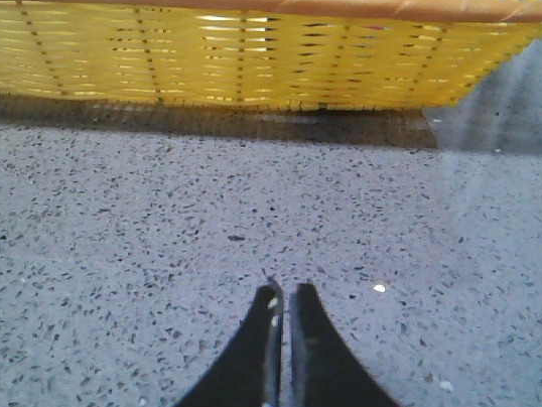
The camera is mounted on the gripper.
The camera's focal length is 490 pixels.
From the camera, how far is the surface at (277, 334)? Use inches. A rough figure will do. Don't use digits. Four inches.
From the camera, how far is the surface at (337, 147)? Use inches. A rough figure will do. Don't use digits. Ten inches.
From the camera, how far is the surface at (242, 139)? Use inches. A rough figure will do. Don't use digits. Ten inches.
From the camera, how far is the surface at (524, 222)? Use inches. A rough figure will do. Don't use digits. Eight inches.
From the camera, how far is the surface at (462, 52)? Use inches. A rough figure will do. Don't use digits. Eight inches.
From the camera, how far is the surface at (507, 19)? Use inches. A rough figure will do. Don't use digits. Seven inches.
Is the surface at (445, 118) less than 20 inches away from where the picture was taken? Yes.
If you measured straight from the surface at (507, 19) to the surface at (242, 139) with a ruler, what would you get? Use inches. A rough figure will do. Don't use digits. Five inches.
